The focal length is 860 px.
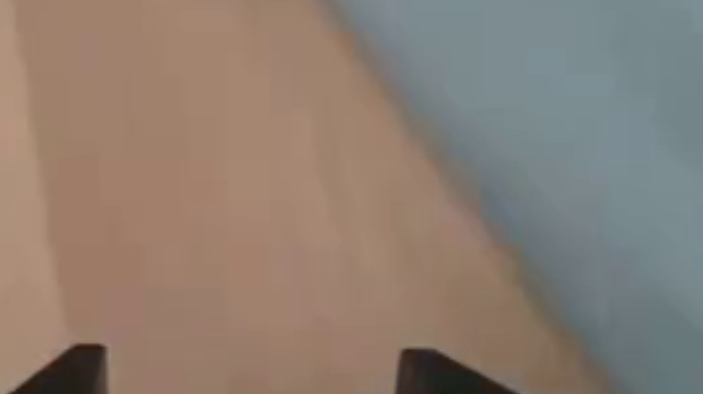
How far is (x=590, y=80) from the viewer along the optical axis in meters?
0.148

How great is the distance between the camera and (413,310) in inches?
5.70

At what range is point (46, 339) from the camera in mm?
154

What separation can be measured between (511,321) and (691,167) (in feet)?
0.116

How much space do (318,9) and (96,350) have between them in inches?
3.25

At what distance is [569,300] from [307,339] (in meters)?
0.042

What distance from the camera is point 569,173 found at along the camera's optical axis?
0.478ft

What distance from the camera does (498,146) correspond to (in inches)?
5.84

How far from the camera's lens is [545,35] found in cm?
15.1

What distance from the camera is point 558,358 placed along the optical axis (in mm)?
140

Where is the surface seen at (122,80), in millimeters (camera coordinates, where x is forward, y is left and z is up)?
(162, 44, 23)

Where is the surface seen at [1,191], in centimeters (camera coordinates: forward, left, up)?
(16.2, 6.9, 0.1)

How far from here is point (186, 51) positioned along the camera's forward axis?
0.529ft

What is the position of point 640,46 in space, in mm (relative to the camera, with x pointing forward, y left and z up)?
(148, -44, 23)

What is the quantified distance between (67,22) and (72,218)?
0.040 meters

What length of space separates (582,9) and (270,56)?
0.052 m

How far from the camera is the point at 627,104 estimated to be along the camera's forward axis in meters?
0.147

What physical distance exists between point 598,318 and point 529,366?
0.013 m
